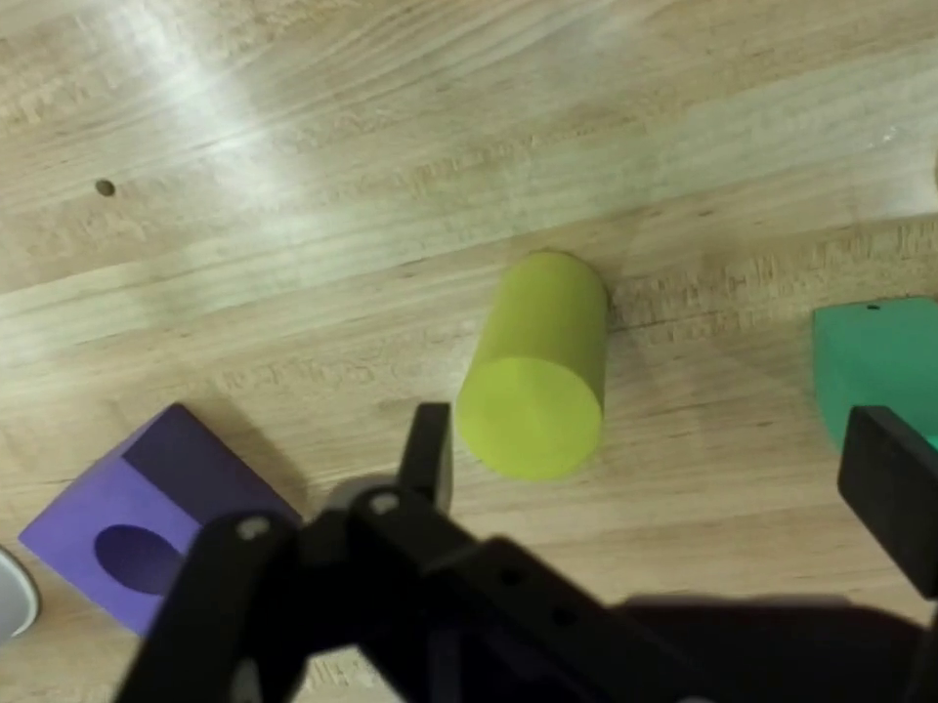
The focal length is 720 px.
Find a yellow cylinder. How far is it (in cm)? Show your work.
Position in the image: (532, 392)
Endpoints: (471, 362), (604, 368)
Size in the image = √((604 − 471)² + (368 − 362)²) = 133 px
Physical size ≈ 3.4 cm
Depth = focal length × physical size / size in the image = 720 × 3.4 / 133 = 18.4 cm
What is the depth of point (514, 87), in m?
0.217
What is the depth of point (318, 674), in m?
0.361
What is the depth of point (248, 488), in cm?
29.6
